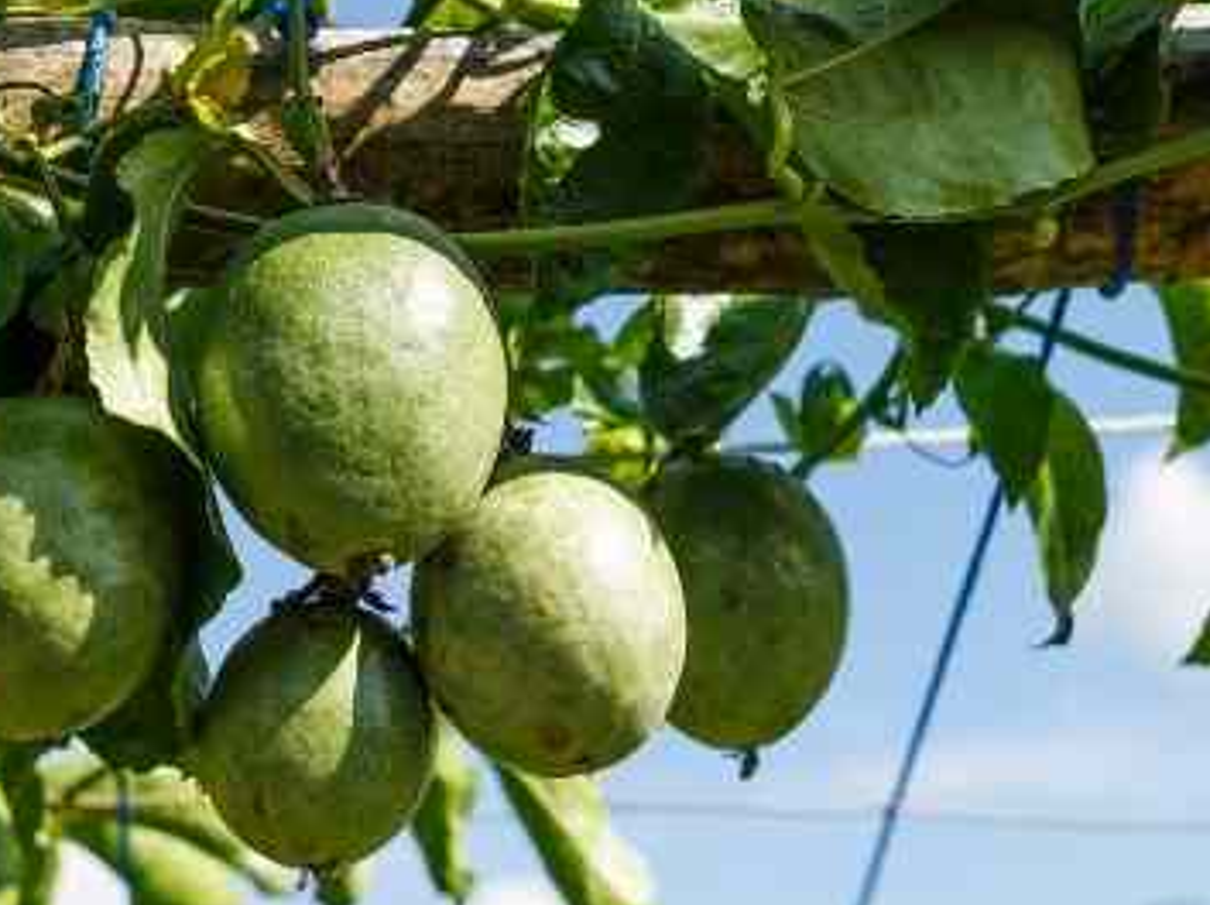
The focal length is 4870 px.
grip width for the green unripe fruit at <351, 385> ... 6 centimeters
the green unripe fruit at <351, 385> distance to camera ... 87 centimeters
